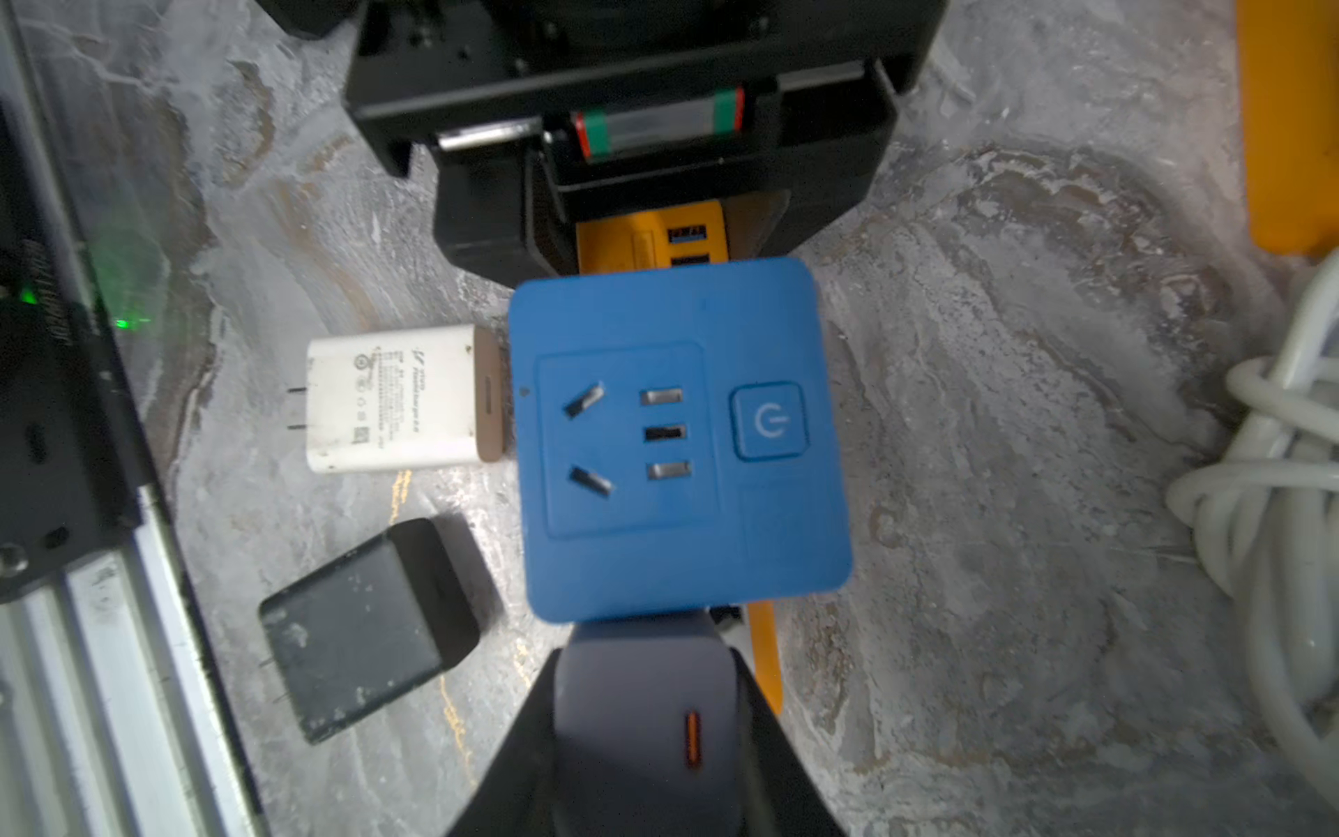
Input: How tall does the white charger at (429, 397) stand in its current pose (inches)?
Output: Its top is 1.1 in up.
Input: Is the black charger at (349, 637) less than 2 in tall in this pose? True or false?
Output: true
